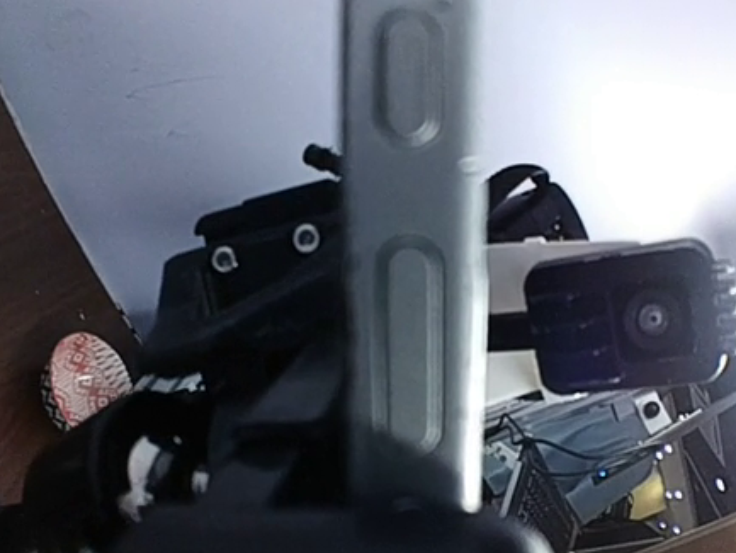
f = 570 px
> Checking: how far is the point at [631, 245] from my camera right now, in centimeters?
Roughly 13.5 centimeters
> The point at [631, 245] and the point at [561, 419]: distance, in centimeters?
Roughly 64.6 centimeters
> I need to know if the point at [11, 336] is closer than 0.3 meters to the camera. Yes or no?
No
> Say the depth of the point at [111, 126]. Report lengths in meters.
Roughly 0.689 meters
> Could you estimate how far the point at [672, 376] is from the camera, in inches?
Roughly 5.0 inches
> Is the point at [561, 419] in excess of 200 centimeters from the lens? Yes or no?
No
